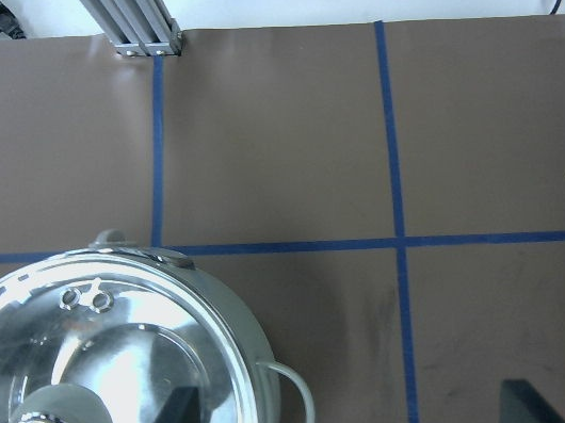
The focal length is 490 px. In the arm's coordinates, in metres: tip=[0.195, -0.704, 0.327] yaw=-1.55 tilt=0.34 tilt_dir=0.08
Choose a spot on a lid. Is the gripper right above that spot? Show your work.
Lid: at (80, 328)
Spot straight below the gripper: (332, 353)
Offset right in the image ≈ -0.214 m
Offset up in the image ≈ 0.026 m
Image right, in the arm's axes = (cos(yaw), sin(yaw)) = (cos(-1.55), sin(-1.55)) = (0.021, -1.000)
Image up, in the arm's axes = (-sin(yaw), cos(yaw)) = (1.000, 0.021)
Move = offset right * image right + offset up * image up = -0.214 * (0.021, -1.000) + 0.026 * (1.000, 0.021) = (0.022, 0.215) m
Target = tip + move = (0.195, -0.704) + (0.022, 0.215) = (0.217, -0.489) m
Distance to move = sqrt(0.022^2 + 0.215^2) = 0.216 m
Lined up (within 0.02 m)? 0.216 >= 0.02, so no
